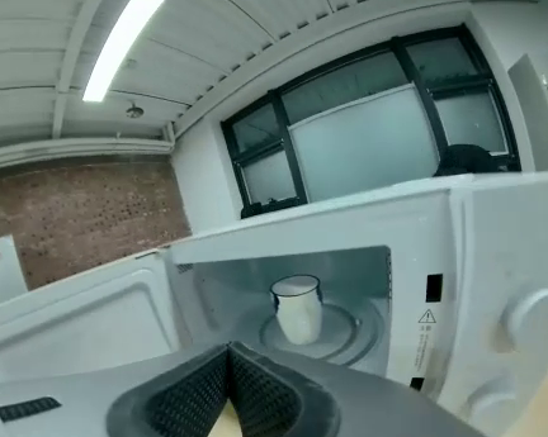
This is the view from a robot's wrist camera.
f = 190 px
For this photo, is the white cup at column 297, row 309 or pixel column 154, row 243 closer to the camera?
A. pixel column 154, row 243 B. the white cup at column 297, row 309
B
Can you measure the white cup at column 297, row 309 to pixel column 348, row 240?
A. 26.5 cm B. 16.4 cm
B
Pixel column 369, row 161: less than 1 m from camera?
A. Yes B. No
B
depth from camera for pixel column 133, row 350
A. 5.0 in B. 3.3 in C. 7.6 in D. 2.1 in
C
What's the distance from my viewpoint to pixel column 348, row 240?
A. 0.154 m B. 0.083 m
A
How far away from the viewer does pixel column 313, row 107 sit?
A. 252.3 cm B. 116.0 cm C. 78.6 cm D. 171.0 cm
A
